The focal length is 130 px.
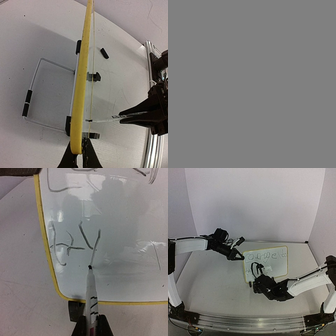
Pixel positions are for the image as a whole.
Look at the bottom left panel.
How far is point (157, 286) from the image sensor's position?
0.443 ft

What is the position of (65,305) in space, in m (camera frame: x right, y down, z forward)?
(-0.030, 0.082, 0.189)

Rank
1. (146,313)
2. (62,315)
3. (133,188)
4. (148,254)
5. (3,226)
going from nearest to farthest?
(133,188), (148,254), (146,313), (62,315), (3,226)

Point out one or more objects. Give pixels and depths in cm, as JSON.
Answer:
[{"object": "white marker", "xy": [91, 293], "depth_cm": 10.7}]

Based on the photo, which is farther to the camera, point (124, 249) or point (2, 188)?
point (2, 188)

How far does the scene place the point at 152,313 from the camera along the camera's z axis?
0.157 meters

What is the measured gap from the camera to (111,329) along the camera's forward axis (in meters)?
0.156

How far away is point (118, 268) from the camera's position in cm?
13.4

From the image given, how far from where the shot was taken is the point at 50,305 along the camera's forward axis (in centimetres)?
19.2

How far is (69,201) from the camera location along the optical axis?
0.112m

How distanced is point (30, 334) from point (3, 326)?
0.061 m

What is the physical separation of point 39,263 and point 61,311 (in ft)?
0.342

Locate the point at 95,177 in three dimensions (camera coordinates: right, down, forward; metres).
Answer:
(0.009, -0.063, 0.098)

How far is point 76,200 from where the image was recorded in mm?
111

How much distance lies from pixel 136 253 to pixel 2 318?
24.3 cm

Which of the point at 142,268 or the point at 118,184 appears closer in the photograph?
the point at 118,184

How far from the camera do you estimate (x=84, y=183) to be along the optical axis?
10.2 cm

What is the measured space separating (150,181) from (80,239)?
85 millimetres
